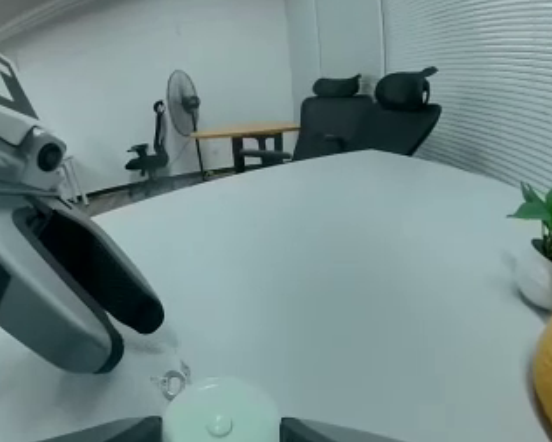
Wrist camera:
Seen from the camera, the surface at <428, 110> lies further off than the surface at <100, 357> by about 0.8 m.
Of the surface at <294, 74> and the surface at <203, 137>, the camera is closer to the surface at <203, 137>.
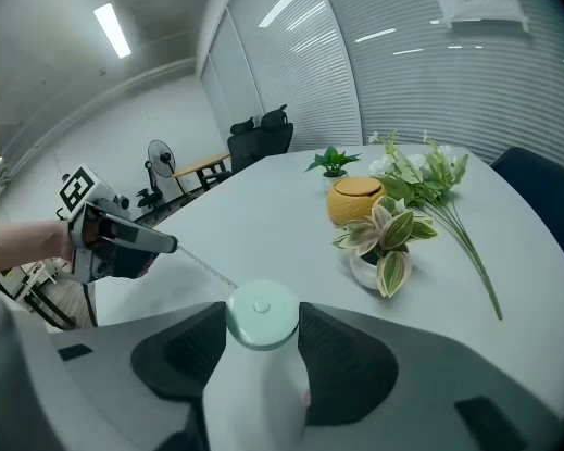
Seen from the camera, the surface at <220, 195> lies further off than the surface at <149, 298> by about 0.4 m.
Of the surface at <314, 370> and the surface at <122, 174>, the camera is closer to the surface at <314, 370>.
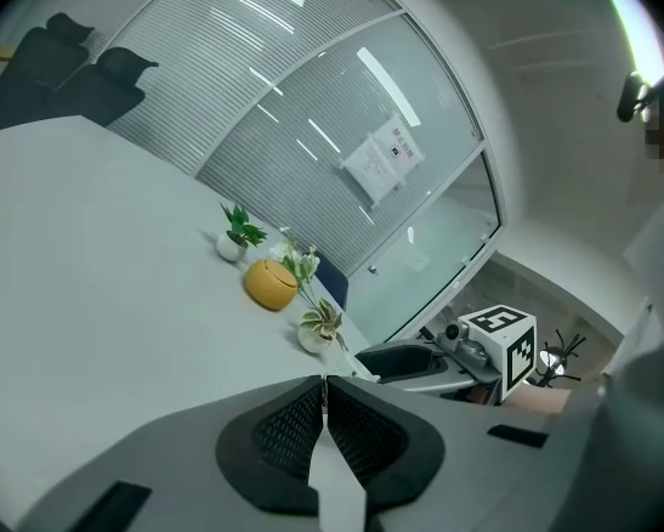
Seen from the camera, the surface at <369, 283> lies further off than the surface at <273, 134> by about 1.3 m.
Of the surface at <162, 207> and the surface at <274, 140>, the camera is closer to the surface at <162, 207>.
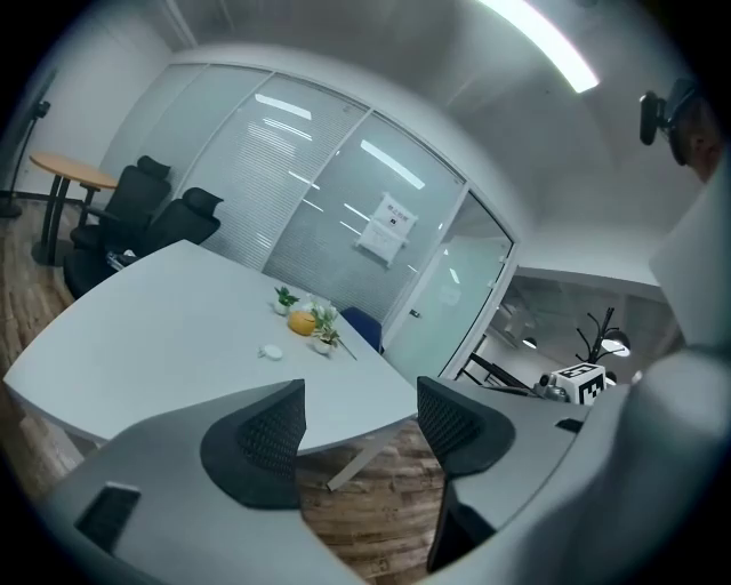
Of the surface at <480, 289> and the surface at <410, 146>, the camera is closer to the surface at <410, 146>.
